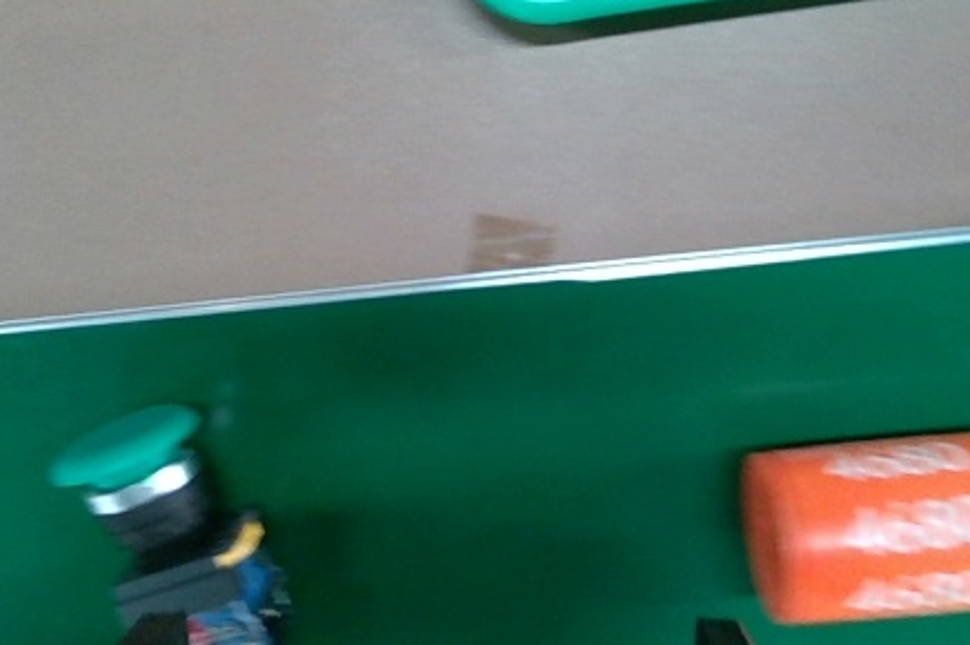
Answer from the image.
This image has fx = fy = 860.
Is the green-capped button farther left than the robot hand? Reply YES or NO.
YES
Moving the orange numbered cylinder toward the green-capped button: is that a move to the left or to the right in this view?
left
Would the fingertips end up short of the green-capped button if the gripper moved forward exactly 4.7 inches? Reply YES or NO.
NO
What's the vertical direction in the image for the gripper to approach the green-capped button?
up
